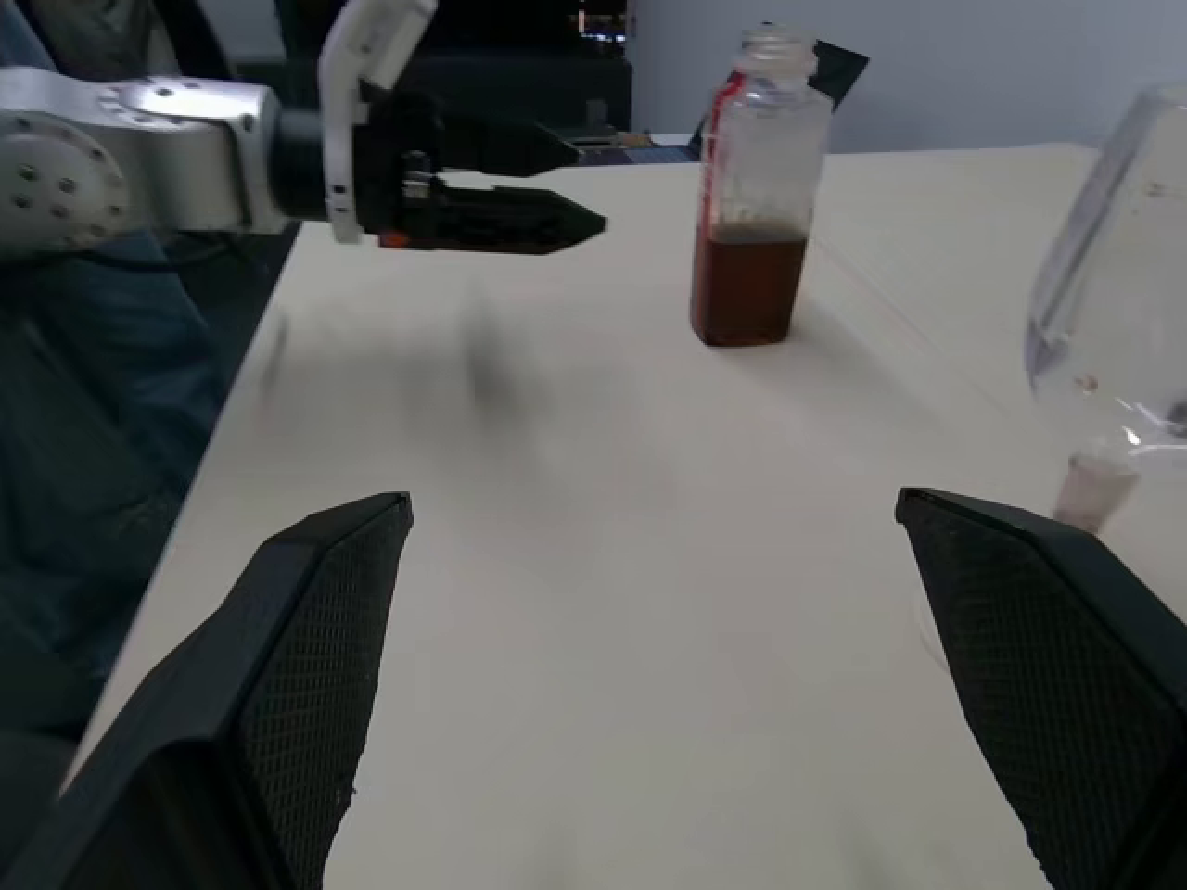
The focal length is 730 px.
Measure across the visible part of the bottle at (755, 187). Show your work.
True span: about 6.2 cm
Opposite edges: (703, 177), (813, 198)
Span in pixels = sqrt((813 - 703)^2 + (198 - 177)^2) = 112 px
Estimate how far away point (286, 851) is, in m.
0.062
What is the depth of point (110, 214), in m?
0.311
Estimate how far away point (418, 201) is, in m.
0.320
